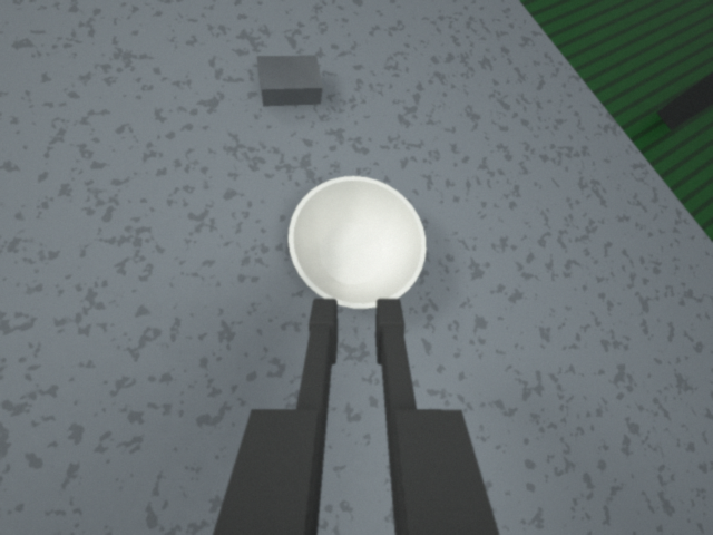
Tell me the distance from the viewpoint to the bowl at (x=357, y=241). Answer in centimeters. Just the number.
27.7
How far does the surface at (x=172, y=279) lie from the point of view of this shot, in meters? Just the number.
0.251
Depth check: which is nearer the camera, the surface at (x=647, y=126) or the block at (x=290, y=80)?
block at (x=290, y=80)
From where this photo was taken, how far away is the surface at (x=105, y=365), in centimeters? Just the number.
23.1
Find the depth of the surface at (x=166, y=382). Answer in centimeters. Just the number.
23.4
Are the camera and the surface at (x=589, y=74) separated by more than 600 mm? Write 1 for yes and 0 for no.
1
